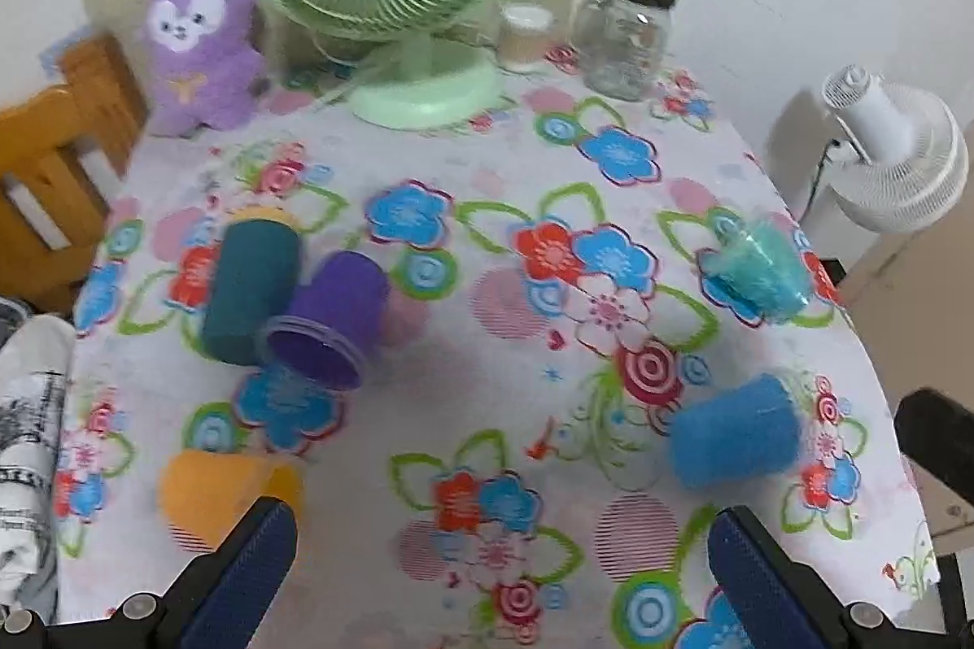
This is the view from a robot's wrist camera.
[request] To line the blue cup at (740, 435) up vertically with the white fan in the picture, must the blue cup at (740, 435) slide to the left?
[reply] no
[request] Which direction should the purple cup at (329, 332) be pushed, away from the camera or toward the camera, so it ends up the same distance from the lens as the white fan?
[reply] away from the camera
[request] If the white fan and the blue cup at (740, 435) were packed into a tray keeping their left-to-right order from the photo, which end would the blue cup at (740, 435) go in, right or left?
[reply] left
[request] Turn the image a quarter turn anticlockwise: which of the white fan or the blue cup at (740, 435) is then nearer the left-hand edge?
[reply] the white fan
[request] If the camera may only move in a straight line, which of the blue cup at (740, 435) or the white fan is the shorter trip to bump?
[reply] the blue cup
